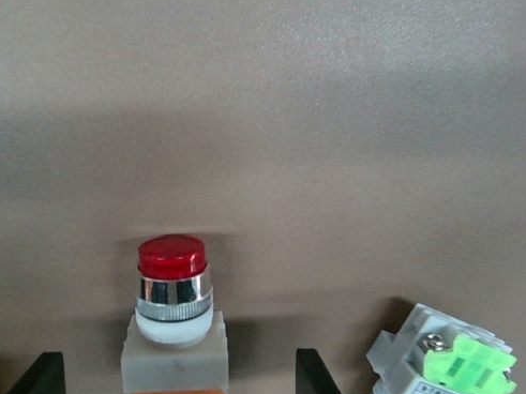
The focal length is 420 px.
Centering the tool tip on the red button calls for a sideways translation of 0.1 centimetres to the left.
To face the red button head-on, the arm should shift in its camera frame up.
